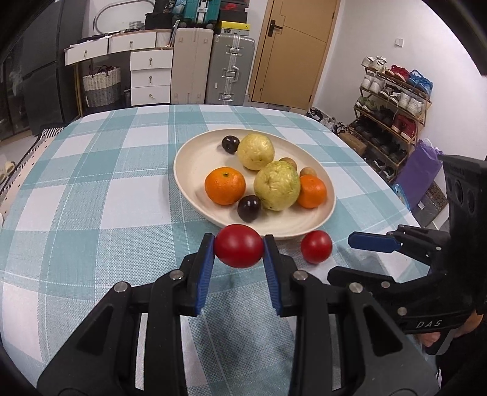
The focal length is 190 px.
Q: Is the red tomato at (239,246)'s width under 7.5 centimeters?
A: yes
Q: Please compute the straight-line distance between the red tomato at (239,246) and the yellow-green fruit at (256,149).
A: 17.2 centimeters
